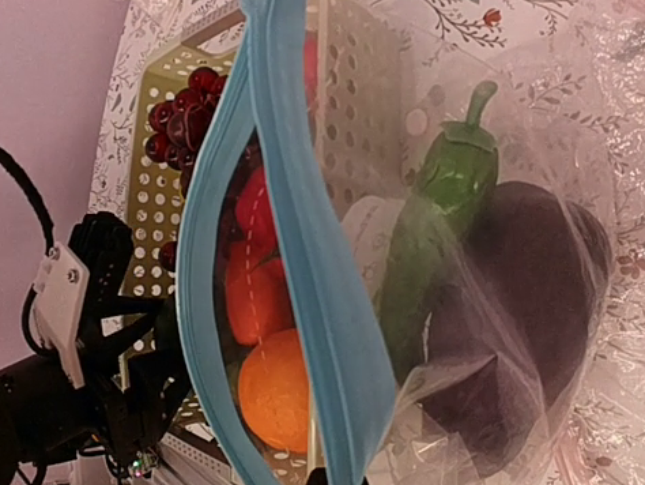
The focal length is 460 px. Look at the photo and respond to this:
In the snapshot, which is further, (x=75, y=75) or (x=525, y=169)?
(x=75, y=75)

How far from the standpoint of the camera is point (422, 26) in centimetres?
27.2

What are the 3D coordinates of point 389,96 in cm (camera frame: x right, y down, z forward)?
(3.9, -8.6, 26.1)

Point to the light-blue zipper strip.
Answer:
(304, 251)

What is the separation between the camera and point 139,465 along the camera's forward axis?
46.0 cm

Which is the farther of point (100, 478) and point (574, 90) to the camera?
point (100, 478)

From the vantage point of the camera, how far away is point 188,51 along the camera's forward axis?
32.1 cm

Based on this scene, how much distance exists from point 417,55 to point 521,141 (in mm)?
92

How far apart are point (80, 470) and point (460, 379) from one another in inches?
28.18

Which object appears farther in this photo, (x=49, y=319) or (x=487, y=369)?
(x=49, y=319)

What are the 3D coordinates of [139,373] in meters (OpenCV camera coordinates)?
(-0.109, 0.078, 0.254)

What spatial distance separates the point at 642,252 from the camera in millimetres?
183

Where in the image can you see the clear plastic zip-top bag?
(534, 373)

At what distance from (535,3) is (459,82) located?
0.220ft

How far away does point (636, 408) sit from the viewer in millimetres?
179

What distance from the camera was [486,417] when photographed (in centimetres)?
19.8

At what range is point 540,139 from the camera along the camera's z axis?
8.68 inches

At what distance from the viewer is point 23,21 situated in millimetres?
532

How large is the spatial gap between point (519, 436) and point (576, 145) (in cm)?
14.8
